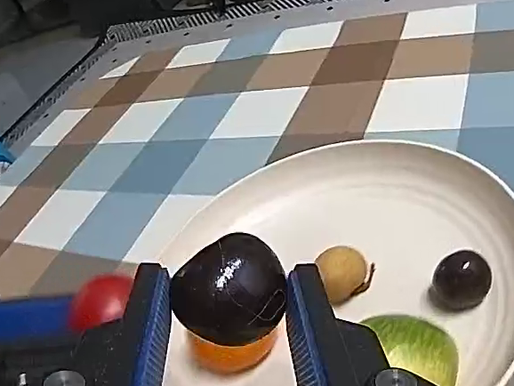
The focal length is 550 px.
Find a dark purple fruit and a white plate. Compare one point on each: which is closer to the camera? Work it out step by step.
Dark purple fruit: pixel (227, 296), depth ≈ 12.4 cm
White plate: pixel (410, 205), depth ≈ 29.0 cm
Depths: 12.4 < 29.0
Closer to the camera: dark purple fruit
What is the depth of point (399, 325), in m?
0.18
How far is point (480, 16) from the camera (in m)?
0.43
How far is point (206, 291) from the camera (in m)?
0.12
